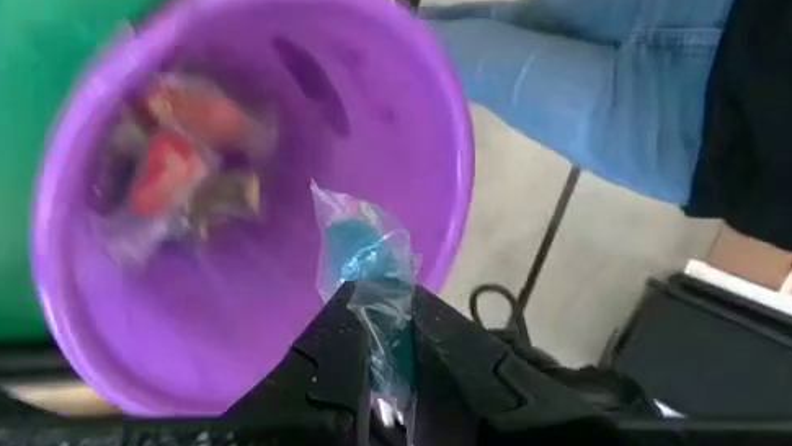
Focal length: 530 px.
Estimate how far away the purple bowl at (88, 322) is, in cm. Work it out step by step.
True span ≈ 15.4 cm
Opposite edges: (39, 292), (447, 63)
Span in pixels = √((447 - 39)² + (292 - 63)²) = 468 px
Distance = focal length × true span / span in pixels = 530 × 15.4 / 468 = 17.4 cm
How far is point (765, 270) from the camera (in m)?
2.590
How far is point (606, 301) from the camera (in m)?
2.566
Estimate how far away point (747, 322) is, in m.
2.275
